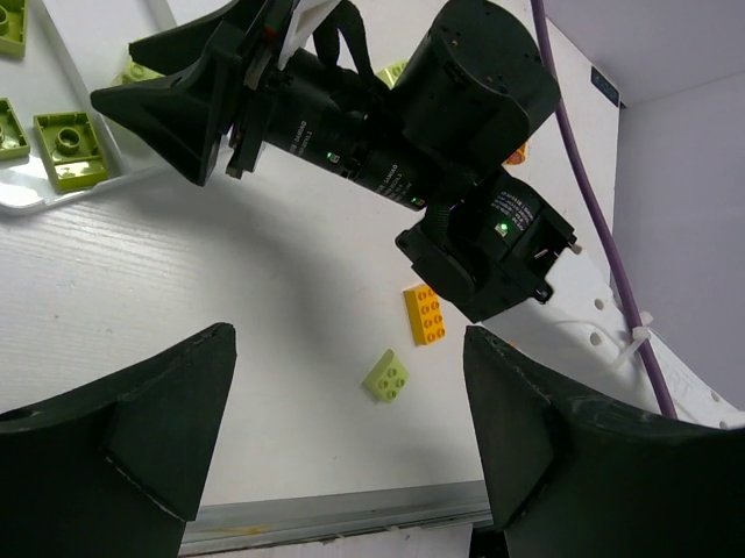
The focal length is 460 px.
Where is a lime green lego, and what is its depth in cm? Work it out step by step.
Pixel: (71, 154)
Endpoints: (62, 114), (81, 188)
Span in the image = √((81 − 62)² + (188 − 114)²) = 76 px
Physical span ≈ 5.0 cm
Distance = focal length × physical span ÷ span in the image = 460 × 5.0 ÷ 76 = 30.3 cm
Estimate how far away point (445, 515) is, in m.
0.55
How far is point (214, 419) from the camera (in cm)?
13.2
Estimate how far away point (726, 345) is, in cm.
71.3
